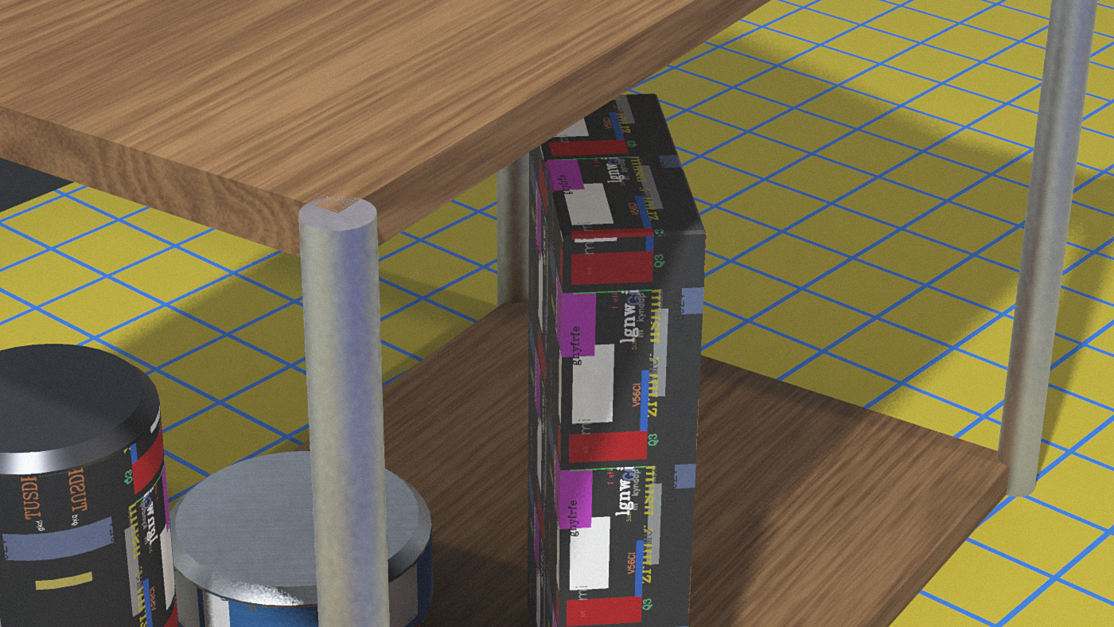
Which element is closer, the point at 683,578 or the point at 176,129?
the point at 176,129

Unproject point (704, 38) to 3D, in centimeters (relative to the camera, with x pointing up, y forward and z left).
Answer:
(6.4, 54.4, -3.4)

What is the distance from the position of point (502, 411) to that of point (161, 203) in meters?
0.411

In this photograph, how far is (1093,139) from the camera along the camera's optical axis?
1.112 meters

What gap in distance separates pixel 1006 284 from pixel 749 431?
183mm

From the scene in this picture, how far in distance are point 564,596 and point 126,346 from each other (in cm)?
33.7

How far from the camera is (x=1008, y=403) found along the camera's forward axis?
0.827 metres

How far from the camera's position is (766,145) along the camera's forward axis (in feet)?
3.620

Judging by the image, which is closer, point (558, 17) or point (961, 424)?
point (558, 17)

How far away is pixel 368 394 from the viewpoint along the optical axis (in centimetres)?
45.1

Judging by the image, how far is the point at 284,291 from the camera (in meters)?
0.972

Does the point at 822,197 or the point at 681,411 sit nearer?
the point at 681,411

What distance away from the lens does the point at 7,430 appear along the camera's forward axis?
2.038ft

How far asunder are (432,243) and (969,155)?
26.5 cm

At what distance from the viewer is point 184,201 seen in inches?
18.10

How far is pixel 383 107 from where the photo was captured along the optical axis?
480 millimetres

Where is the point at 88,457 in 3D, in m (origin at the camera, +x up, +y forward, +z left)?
(-0.038, 0.616, 0.123)
